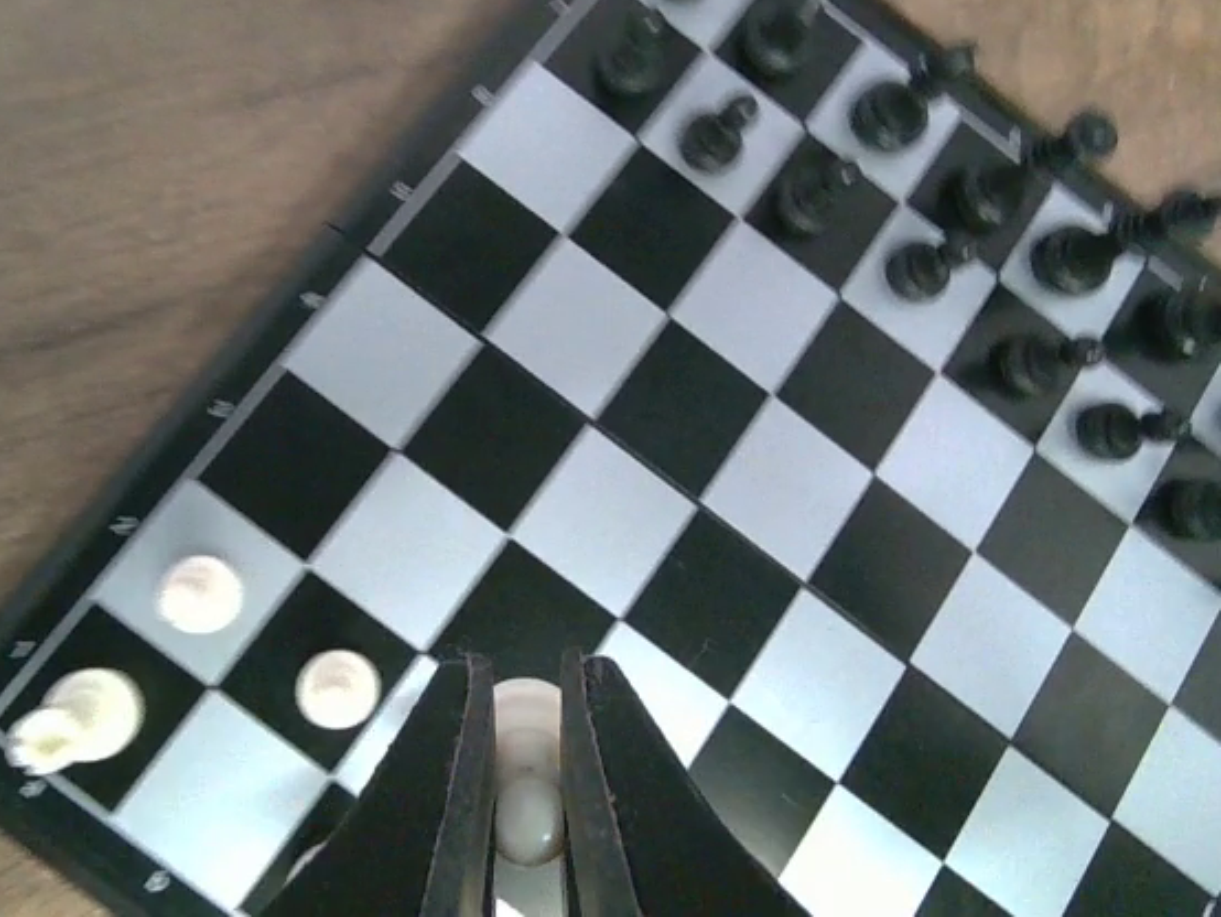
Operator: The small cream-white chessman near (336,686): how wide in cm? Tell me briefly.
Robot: About 1.7 centimeters, judging by the image.
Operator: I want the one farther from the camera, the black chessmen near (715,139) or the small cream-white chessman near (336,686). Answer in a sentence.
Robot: The black chessmen is further away.
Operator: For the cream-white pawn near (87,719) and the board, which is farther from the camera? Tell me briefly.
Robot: The board, by depth.
